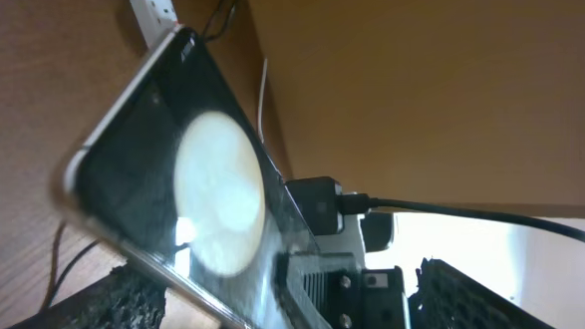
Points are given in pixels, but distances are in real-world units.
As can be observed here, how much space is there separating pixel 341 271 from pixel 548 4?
2.348 ft

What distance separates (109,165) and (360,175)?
88.7cm

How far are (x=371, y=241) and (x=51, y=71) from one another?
199.5 centimetres

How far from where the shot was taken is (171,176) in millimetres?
82

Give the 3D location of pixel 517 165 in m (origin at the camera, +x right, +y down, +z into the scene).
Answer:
(0.540, 0.004, 0.757)

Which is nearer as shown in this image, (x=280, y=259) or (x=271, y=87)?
(x=280, y=259)

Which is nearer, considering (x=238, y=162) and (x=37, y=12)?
(x=238, y=162)

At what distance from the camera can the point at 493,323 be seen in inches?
2.52

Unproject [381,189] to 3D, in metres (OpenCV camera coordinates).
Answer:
(0.253, 0.072, 0.920)

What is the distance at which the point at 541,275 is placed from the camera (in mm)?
2629

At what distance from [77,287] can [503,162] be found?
85.8cm

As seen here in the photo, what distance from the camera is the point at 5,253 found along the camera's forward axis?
0.930ft

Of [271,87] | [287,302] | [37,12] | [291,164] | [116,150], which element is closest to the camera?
[116,150]

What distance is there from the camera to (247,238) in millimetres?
113

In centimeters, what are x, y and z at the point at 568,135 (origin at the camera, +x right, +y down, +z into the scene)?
(60.5, -6.4, 68.7)

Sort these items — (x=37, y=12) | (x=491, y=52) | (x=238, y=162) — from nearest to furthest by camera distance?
(x=238, y=162), (x=37, y=12), (x=491, y=52)

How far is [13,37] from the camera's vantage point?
301mm

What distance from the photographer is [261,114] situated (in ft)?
2.689

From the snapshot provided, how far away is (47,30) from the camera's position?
33.0 centimetres

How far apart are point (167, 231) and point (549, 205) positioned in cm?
96.5

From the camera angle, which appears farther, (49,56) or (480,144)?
(480,144)

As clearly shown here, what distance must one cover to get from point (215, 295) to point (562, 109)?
2.767 ft

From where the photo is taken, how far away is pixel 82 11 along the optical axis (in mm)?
367
